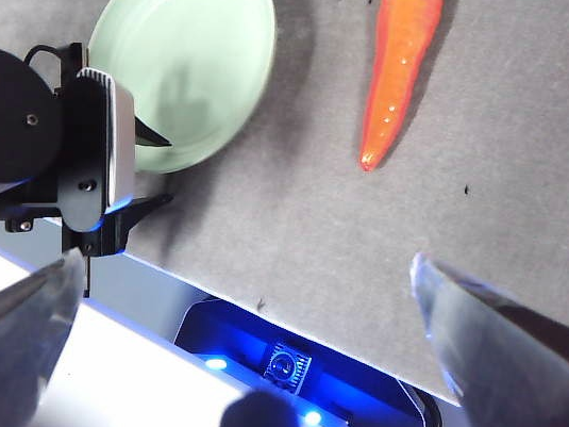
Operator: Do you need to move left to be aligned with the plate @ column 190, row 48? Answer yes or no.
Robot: yes
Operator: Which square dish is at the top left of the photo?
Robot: The dish at the top left is round, not square, and it is pale green.
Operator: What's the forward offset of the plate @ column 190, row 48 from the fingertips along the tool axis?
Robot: 32.9 centimetres
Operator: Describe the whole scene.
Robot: A grey surface holds a pale green round dish and a long, tapered orange object that looks like a carrot or pepper. A black mechanical device reaches in from the left over the dish, and blurry gripper fingers show at the lower left and right edges. Below the surface's edge is a dark device with glowing blue lights, next to a bright white area.
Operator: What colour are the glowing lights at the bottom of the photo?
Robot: The glowing lights are blue.
